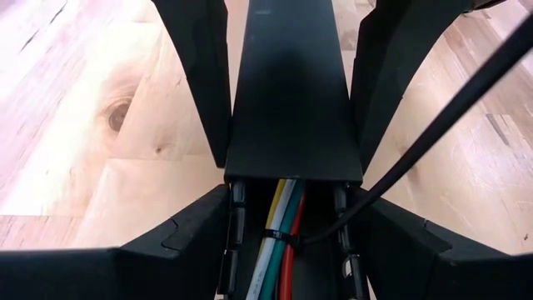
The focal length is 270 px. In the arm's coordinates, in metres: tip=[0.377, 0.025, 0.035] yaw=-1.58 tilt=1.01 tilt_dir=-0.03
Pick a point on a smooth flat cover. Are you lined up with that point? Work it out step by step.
Smooth flat cover: pixel (291, 92)
Going straight down, the gripper lands at: (293, 199)
Gap right in the picture ≈ 0.000 m
Gap up in the picture ≈ 0.044 m
Picture right, in the arm's axes = (cos(yaw), sin(yaw)) = (cos(-1.58), sin(-1.58)) = (-0.009, -1.000)
Picture up, in the arm's axes = (-sin(yaw), cos(yaw)) = (1.000, -0.009)
Move = gap right * picture right + gap up * picture up = 0.000 * (-0.009, -1.000) + 0.044 * (1.000, -0.009) = (0.044, 0.000) m
Goal = tip + move = (0.377, 0.025) + (0.044, 0.000) = (0.421, 0.025) m
Distance to move = sqrt(0.044^2 + 0.000^2) = 0.044 m
Lined up (within 0.02 m)? 0.044 >= 0.02, so no
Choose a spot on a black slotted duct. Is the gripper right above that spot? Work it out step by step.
Black slotted duct: pixel (237, 209)
Going straight down, the gripper lands at: (293, 199)
Gap right in the picture ≈ -0.022 m
Gap up in the picture ≈ -0.008 m
Picture right, in the arm's axes = (cos(yaw), sin(yaw)) = (cos(-1.58), sin(-1.58)) = (-0.009, -1.000)
Picture up, in the arm's axes = (-sin(yaw), cos(yaw)) = (1.000, -0.009)
Move = gap right * picture right + gap up * picture up = -0.022 * (-0.009, -1.000) + (-0.008) * (1.000, -0.009) = (-0.008, 0.022) m
Goal = tip + move = (0.377, 0.025) + (-0.008, 0.022) = (0.369, 0.047) m
Distance to move = sqrt((-0.008)^2 + 0.022^2) = 0.023 m
Lined up (within 0.02 m)? 0.023 >= 0.02, so no
